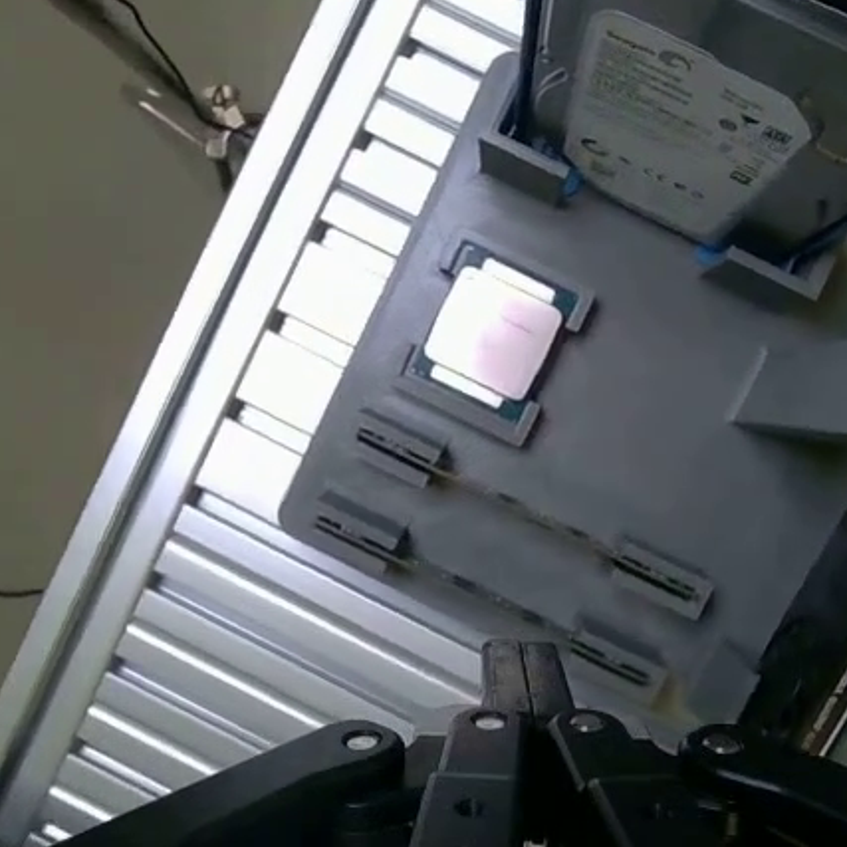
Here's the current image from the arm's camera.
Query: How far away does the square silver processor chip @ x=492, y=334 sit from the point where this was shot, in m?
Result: 0.289 m
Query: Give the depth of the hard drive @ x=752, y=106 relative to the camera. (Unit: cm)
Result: 18.7 cm
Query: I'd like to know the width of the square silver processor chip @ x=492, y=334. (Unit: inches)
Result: 1.7 in
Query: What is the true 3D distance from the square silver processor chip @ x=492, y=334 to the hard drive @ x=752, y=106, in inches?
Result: 4.9 in
